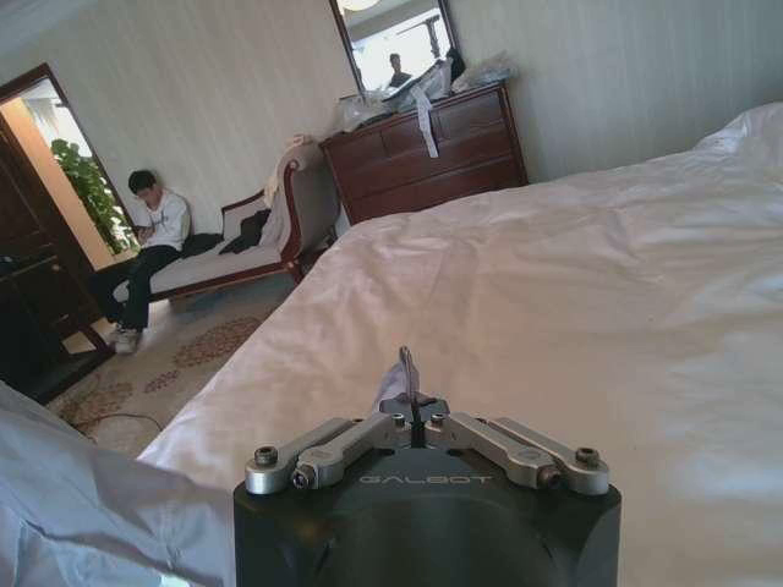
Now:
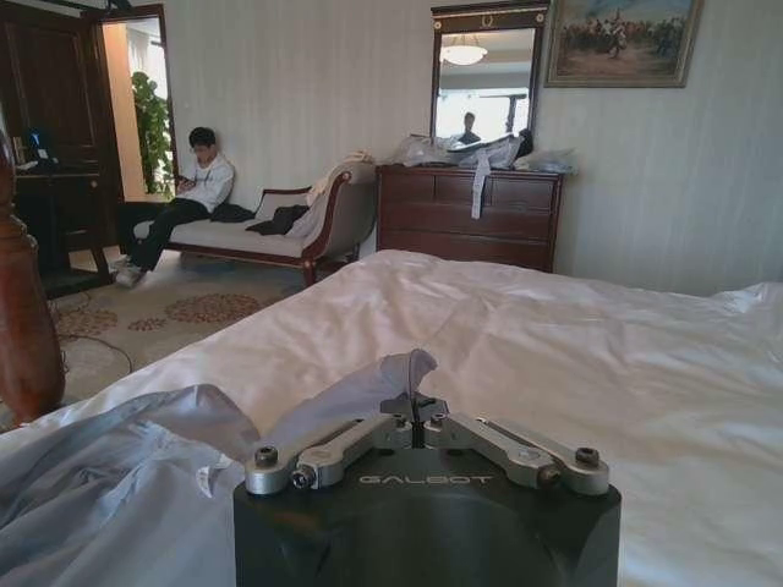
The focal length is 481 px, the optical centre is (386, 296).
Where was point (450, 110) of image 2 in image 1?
[373, 59]
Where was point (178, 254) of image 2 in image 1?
[165, 303]
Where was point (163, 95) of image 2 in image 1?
[88, 154]
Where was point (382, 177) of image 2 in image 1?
[329, 152]
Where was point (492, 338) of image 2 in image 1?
[489, 277]
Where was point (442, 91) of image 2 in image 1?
[355, 43]
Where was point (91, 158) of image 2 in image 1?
[44, 242]
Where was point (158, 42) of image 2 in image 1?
[60, 103]
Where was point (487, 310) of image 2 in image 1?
[474, 249]
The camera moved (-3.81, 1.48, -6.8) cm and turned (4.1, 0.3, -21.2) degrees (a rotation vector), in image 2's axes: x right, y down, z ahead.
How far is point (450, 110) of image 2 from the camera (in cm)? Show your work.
In image 1: (373, 59)
Lens distortion: small
With the camera's turn undone = (373, 59) rotated by (-4.1, -0.3, 21.2) degrees = (449, 110)
Disparity in x = 449 − 450 = -1 px, too small to triangulate
Depth ≈ 332.5 cm
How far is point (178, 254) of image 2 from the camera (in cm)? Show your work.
In image 1: (165, 303)
Lens distortion: small
With the camera's turn undone = (165, 303) rotated by (-4.1, -0.3, 21.2) degrees = (169, 256)
Disparity in x = 169 − 178 = -9 px, too small to triangulate
Depth ≈ 443.7 cm
